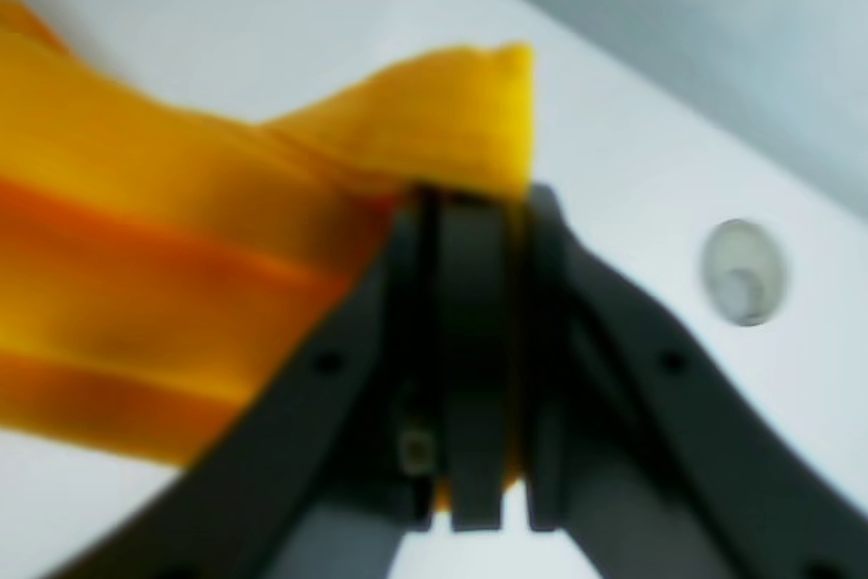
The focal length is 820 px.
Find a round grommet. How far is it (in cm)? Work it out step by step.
Location: (744, 273)
Opposite edges: (727, 220), (761, 324)
Size in pixels = √((761 - 727)² + (324 - 220)²) = 109 px
Actual size ≈ 7.2 cm
Distance from the camera = focal length × actual size / size in pixels = 820 × 7.2 / 109 = 54.2 cm
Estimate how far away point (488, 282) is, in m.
0.095
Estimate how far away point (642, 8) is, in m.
0.535
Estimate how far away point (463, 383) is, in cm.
9.3
